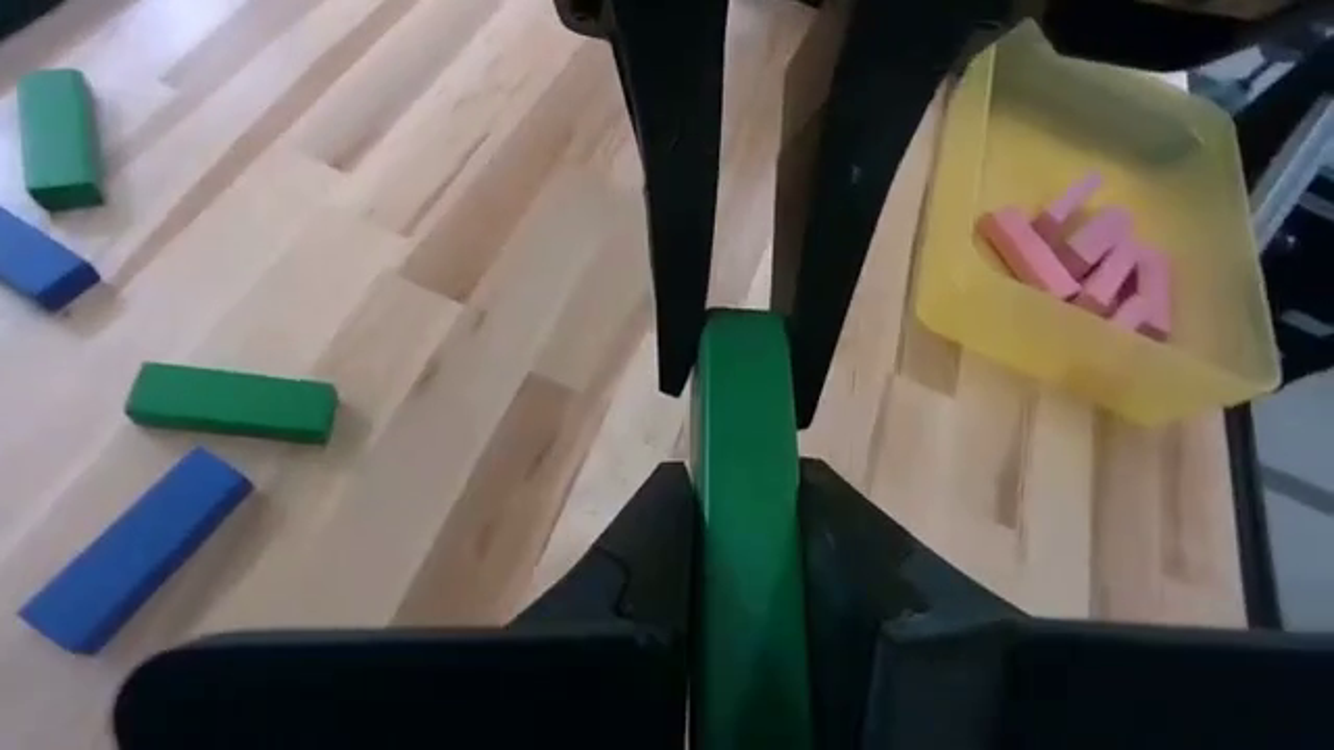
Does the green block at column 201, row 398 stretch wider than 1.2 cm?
Yes

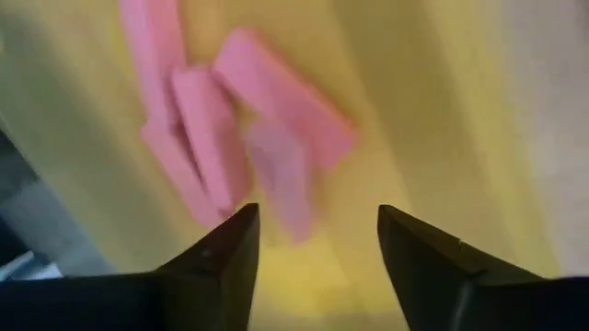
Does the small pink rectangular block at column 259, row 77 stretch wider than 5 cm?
No

